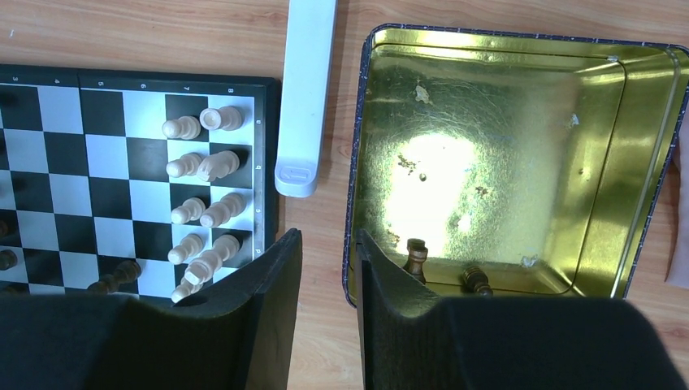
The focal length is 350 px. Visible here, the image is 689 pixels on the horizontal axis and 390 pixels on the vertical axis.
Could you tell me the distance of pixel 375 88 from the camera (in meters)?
0.239

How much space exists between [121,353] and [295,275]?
0.296ft

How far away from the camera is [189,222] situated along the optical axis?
10.24 inches

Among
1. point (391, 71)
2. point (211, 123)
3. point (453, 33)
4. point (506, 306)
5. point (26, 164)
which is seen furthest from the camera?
point (26, 164)

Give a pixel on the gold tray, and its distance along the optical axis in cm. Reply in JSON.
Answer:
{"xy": [487, 162], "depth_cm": 24.4}

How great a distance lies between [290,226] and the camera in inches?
10.71

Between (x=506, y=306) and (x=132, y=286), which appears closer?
(x=506, y=306)

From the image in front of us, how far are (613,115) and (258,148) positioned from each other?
9.36 inches

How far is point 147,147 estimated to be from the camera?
25.1 centimetres

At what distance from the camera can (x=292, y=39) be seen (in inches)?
8.69

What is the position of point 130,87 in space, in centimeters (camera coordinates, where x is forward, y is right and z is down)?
(24.2, -14.7, -7.4)

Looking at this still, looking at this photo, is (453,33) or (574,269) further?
(574,269)

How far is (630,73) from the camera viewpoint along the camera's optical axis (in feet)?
0.704

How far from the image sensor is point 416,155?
0.247m

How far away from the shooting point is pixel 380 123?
0.244 metres

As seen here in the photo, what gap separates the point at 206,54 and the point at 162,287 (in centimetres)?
18.1

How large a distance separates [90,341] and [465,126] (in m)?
0.242

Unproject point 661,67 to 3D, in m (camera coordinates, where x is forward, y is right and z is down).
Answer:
(0.190, 0.176, -0.069)
